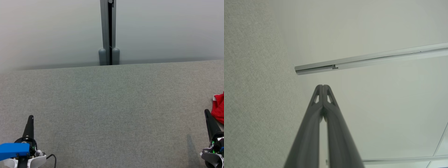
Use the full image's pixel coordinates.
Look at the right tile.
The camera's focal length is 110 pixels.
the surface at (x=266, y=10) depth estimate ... 10 in
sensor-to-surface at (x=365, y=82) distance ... 30 in
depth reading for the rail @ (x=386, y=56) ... 27 in
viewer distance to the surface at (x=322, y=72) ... 28 in
